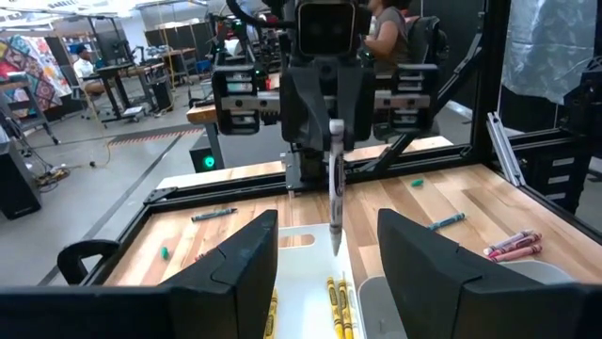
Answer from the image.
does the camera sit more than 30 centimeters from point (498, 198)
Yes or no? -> yes
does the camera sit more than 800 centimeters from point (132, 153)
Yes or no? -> no
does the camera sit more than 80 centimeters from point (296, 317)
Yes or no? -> no
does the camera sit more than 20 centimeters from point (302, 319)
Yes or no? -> yes
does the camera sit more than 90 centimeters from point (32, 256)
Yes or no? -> yes
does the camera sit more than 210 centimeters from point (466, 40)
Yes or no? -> yes
